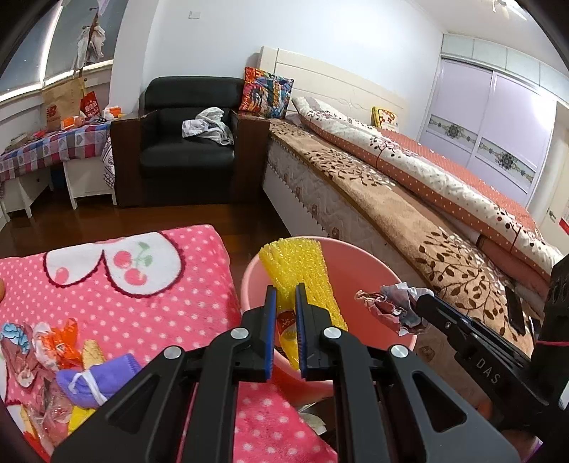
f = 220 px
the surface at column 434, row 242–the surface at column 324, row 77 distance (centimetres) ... 175.6
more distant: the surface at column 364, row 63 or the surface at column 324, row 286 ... surface at column 364, row 63
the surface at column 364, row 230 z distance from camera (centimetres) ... 59.4
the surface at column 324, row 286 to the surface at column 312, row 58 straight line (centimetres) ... 197.6
